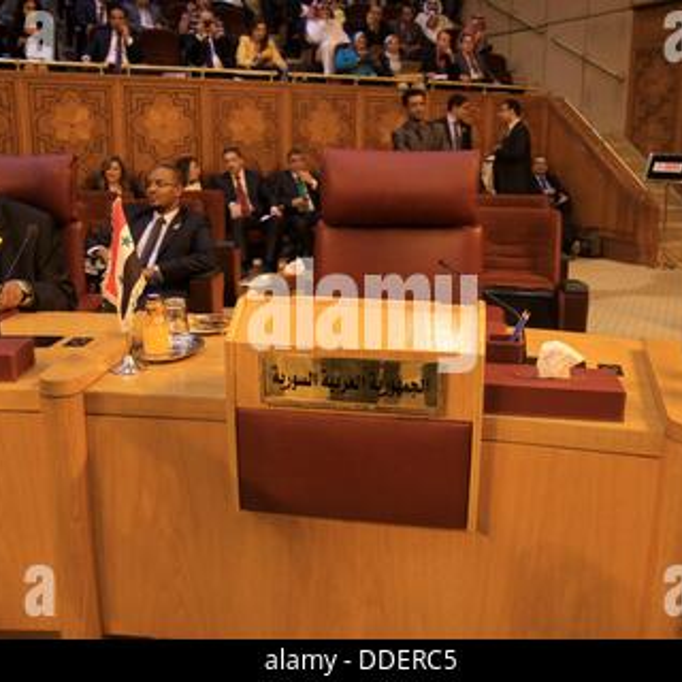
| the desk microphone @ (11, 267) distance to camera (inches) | 124.0 |
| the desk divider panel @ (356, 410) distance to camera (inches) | 94.0 |
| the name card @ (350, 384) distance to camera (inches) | 93.7 |
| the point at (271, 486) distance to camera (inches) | 96.5 |
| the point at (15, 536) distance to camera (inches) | 104.5 |
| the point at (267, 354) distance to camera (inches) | 94.0 |
